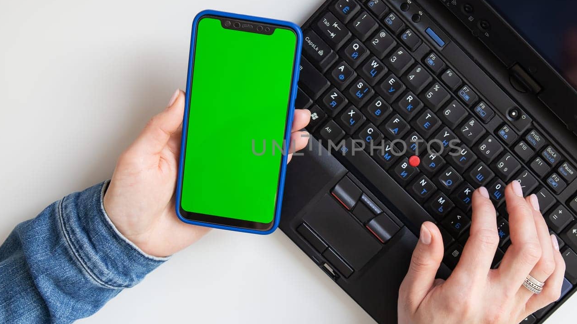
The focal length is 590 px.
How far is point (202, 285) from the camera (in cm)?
45.3
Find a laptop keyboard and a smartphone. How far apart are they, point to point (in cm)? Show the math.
Laptop keyboard: pixel (440, 108), depth ≈ 41.5 cm
Smartphone: pixel (237, 122), depth ≈ 40.9 cm
Offset in the image plane ≈ 14.2 cm
Depth offset = 41.5 - 40.9 = 0.6 cm
Total distance = √(offset in the image plane² + depth offset²) = √(14.2² + 0.6²) = 14.2 cm
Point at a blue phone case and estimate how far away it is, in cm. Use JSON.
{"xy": [289, 117], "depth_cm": 40.2}
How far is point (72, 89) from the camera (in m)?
0.45
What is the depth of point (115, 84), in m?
0.45
